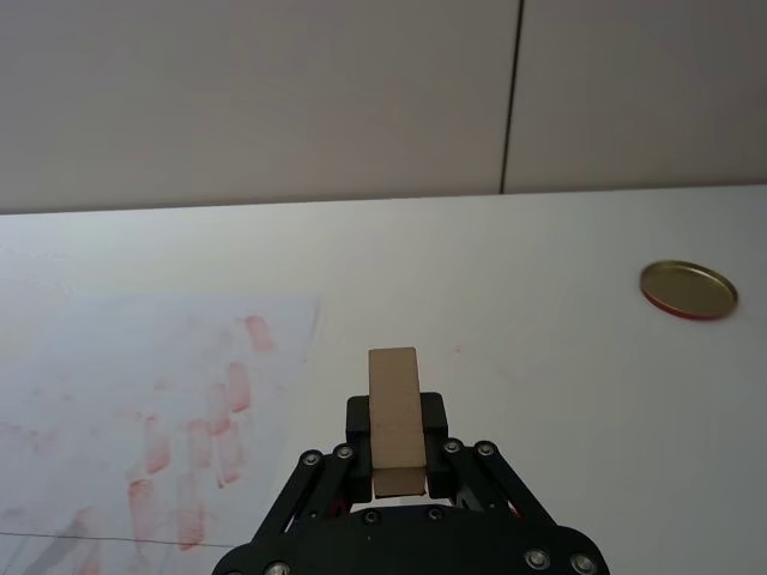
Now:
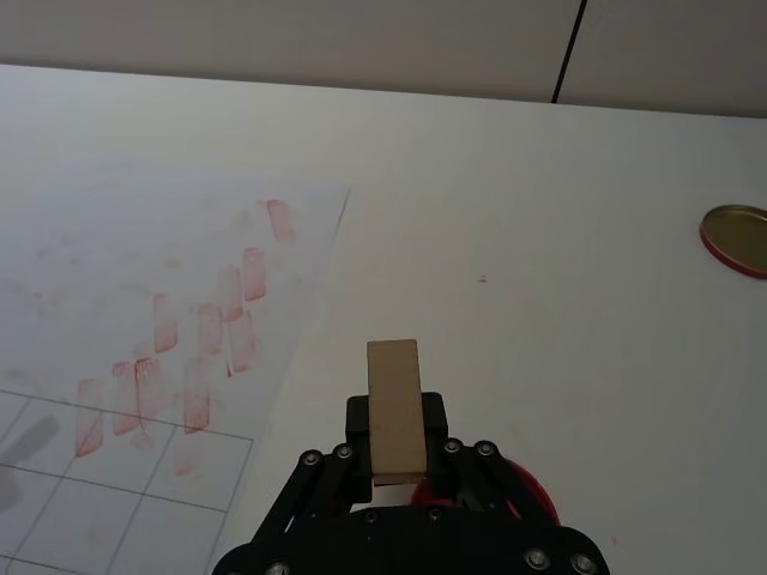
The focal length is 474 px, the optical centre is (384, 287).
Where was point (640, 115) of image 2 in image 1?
[570, 196]
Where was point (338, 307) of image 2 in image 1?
[318, 406]
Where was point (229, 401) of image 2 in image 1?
[221, 512]
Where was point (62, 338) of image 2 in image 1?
[59, 472]
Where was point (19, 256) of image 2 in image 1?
[18, 400]
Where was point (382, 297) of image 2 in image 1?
[358, 391]
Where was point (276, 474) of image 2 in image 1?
hidden
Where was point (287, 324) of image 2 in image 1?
[272, 428]
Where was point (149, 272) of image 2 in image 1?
[140, 397]
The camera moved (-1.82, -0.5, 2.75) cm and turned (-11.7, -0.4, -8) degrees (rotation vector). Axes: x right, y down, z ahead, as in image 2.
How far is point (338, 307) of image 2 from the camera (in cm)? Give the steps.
In image 1: (318, 406)
Lens distortion: small
Without the rotation = (318, 406) rotated by (11.7, 0.4, 8) degrees = (314, 297)
Shift in x = 314 - 338 = -24 px
Pixels from centre = 314 - 384 = -70 px
Depth = (focal length * move right - pixels from centre * move ahead) / shift = (474 * (-1.82) - (-70) * 2.75) / (-24) = (-862.68 - (-192.5)) / (-24) = -670.18 / (-24) = 27.9 cm
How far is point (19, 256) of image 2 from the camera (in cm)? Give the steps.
In image 1: (18, 400)
Lens distortion: small
Without the rotation = (18, 400) rotated by (11.7, 0.4, 8) degrees = (24, 251)
Shift in x = 24 - 19 = 5 px, too small to triangulate
Estimated depth ~ 30.1 cm
